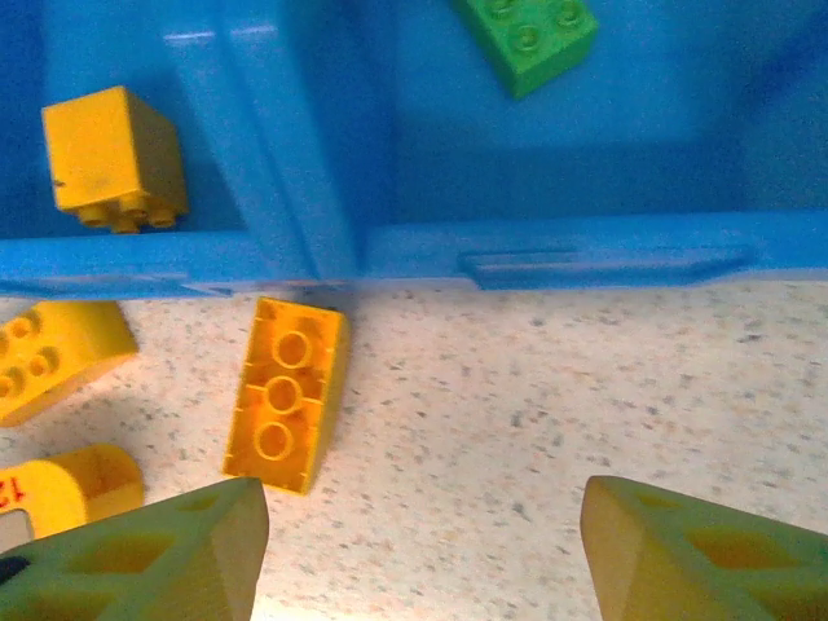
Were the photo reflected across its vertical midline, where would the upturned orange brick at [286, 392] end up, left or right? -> right
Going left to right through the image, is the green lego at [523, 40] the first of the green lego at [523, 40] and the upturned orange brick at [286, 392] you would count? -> no
